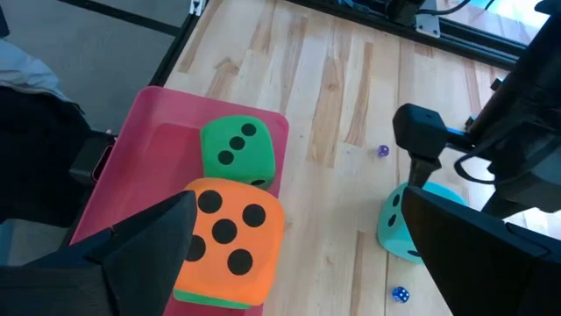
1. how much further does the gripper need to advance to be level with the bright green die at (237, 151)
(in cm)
19.6 centimeters
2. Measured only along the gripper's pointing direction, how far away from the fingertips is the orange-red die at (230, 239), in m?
0.067 meters
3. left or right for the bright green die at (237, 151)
left
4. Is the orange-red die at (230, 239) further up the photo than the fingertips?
no
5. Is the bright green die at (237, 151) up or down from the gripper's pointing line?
down
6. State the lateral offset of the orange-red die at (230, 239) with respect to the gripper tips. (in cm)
left by 4.4 centimeters
